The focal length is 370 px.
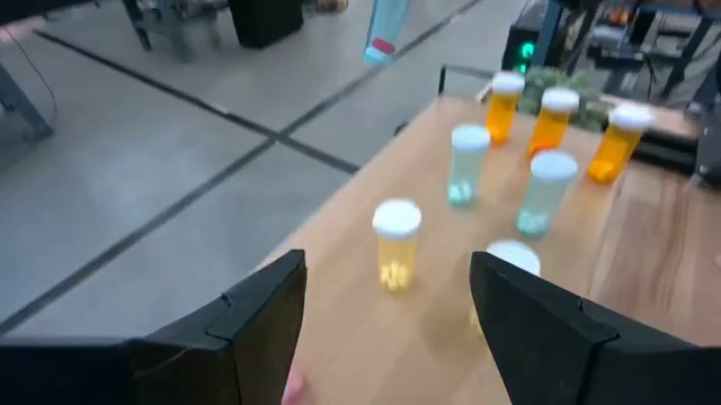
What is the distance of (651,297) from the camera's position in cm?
38.6

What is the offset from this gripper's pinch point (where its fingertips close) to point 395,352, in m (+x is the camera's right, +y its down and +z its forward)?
(0.009, 0.066, 0.102)

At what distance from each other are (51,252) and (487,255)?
2.007m

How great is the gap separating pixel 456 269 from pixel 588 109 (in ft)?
1.034

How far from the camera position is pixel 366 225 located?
11.12 inches

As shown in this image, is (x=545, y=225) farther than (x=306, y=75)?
No

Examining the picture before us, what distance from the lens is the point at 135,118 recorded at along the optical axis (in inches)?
91.24

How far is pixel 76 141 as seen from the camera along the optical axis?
2.147 metres

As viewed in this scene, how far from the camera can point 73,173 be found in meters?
1.931

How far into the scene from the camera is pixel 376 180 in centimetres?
32.0

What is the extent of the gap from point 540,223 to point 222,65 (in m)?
3.044

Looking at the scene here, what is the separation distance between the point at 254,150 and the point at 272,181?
12.16 inches

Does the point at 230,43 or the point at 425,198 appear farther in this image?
the point at 230,43

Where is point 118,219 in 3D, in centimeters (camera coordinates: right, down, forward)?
(-112.9, 6.6, 167.3)

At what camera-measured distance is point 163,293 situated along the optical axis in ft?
4.556

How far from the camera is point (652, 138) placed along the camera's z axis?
0.554m

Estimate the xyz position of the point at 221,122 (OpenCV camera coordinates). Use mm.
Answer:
(-875, -517, 2248)

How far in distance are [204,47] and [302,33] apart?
846 millimetres

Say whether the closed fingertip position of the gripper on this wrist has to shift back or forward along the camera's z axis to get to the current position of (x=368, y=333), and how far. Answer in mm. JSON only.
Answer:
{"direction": "forward", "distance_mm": 111}

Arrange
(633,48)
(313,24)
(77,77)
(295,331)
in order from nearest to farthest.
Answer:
(295,331) < (633,48) < (77,77) < (313,24)

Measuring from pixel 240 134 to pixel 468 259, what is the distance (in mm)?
2093

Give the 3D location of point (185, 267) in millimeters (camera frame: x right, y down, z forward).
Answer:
(-719, 249, 1470)

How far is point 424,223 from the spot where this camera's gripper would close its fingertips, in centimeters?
17.6

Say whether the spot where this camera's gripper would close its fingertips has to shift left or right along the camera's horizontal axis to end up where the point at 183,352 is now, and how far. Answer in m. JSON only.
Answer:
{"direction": "left", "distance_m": 0.031}

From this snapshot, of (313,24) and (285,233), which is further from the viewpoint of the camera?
(313,24)

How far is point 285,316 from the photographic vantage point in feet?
0.268

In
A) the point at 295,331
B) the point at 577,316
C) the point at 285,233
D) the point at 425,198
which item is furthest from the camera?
the point at 285,233
